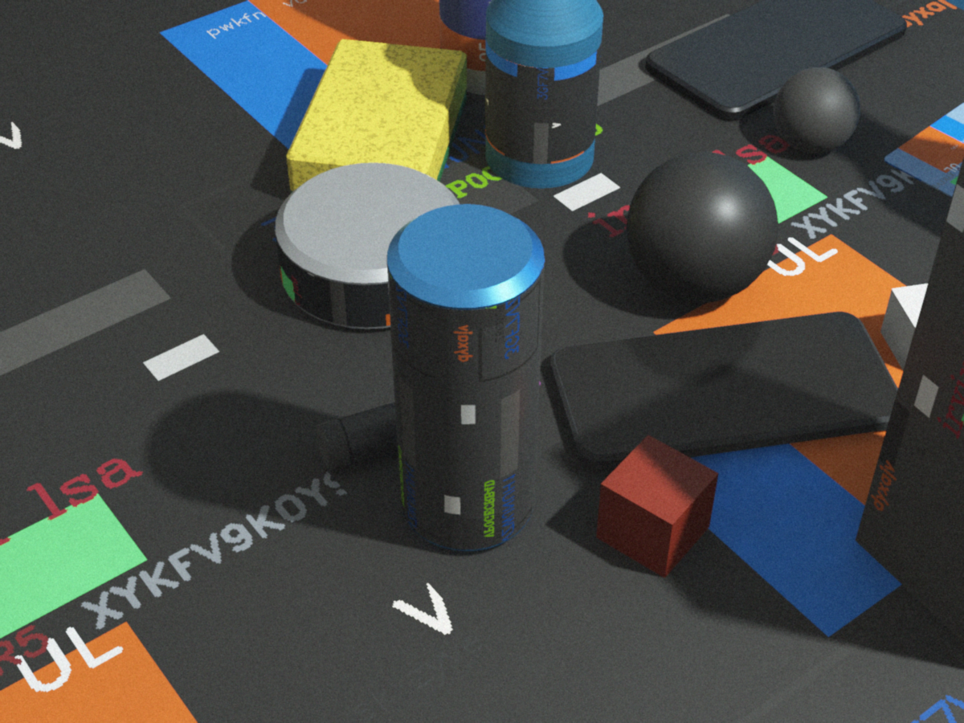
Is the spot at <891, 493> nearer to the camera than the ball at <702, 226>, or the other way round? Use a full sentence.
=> The ball at <702, 226> and the spot at <891, 493> differ in depth, and the closer of them is the spot at <891, 493>.
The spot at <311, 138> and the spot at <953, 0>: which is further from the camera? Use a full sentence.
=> Between the spot at <311, 138> and the spot at <953, 0>, the greater distance from the camera belongs to the spot at <953, 0>.
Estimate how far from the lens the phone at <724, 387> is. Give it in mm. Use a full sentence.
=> The z-distance from the camera to the phone at <724, 387> is 623 millimeters.
